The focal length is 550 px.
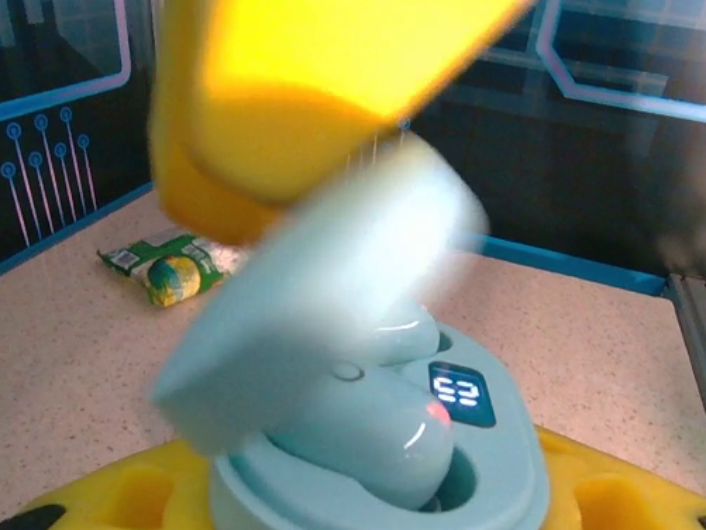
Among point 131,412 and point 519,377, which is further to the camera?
point 519,377

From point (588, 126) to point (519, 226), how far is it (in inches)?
6.27

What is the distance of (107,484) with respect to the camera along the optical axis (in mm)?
69

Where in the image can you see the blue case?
(344, 494)

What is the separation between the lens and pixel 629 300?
2.100 ft

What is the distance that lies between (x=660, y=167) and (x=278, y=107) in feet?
2.32

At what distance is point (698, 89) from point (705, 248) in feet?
0.66

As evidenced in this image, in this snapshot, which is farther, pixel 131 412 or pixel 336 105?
pixel 131 412

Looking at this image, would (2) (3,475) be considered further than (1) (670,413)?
No

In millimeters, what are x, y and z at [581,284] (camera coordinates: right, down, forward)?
(280, 23, 663)

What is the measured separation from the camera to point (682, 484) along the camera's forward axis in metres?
0.42

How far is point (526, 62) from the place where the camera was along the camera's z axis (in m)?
0.65

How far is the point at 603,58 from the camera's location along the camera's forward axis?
24.28 inches

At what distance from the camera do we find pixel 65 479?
0.39m

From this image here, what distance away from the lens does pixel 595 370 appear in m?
0.53

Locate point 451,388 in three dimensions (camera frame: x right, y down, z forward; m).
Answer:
(0.012, 0.015, 0.068)

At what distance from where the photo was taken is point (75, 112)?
67.2cm

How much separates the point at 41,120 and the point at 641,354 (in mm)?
705
